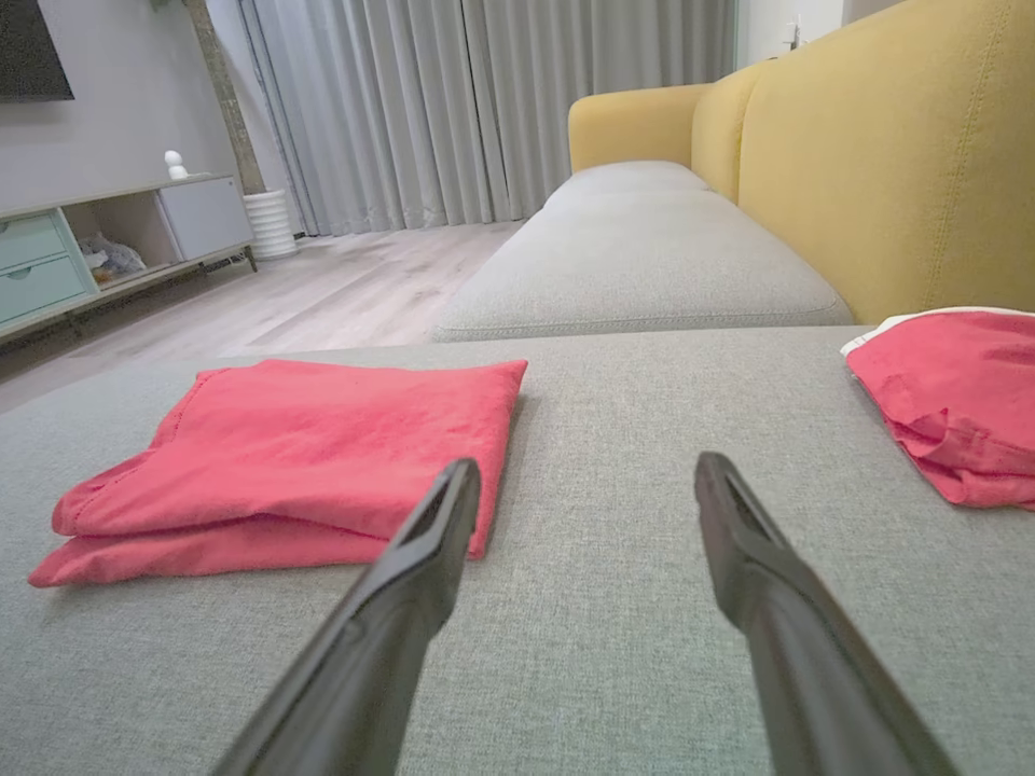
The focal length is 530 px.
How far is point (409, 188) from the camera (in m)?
3.660
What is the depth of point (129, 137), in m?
2.476
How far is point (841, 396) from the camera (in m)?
0.330
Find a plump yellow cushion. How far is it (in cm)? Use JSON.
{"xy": [997, 141], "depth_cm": 48.1}
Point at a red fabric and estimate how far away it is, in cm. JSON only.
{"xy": [279, 477], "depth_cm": 25.4}
